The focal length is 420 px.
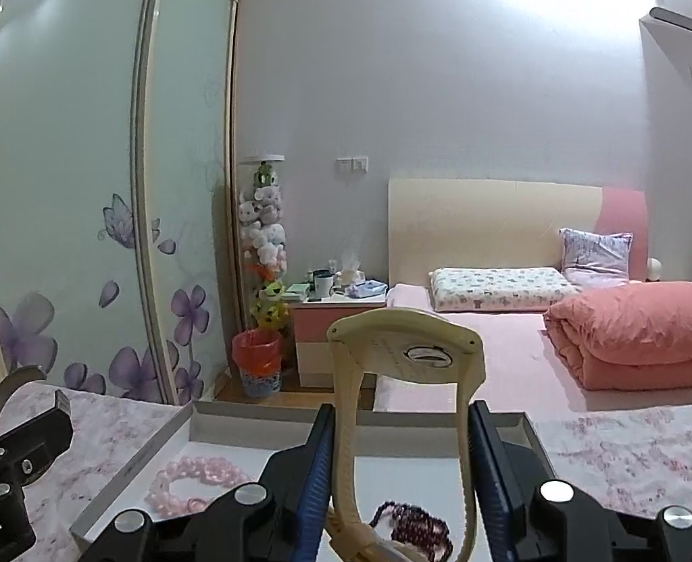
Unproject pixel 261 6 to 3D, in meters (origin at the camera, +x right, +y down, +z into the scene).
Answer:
(-0.563, -1.640, 2.074)

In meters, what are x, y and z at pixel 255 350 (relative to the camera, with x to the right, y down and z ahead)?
(-0.442, 0.326, 1.961)

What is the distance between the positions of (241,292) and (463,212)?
1304 millimetres

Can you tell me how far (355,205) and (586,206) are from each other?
1.253m

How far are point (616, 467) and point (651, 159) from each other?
2.399 m

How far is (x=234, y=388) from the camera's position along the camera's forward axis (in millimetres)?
2108

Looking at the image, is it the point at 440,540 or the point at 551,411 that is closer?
the point at 440,540

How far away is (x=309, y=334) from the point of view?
6.633 feet

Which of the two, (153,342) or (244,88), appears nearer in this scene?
(153,342)

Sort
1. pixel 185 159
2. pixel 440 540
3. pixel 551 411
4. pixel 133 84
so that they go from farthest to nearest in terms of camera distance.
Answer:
pixel 185 159 > pixel 133 84 > pixel 551 411 > pixel 440 540

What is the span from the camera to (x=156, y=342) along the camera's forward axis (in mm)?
1566

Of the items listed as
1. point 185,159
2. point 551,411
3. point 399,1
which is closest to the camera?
point 551,411

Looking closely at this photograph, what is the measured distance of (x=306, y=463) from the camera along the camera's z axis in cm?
8.8

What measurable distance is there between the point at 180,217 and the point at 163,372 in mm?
675

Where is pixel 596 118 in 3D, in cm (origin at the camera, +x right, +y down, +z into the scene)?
(136.4, -95.0, 191.0)

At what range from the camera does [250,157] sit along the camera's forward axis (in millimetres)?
2245

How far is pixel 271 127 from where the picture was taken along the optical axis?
86.55 inches

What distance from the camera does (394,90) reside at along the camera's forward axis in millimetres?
2067

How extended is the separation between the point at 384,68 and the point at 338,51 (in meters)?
0.275

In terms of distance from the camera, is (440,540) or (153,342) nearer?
(440,540)

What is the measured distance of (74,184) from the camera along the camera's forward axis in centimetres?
111.5

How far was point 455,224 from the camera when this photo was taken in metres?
2.078

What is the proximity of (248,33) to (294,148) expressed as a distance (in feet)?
2.669
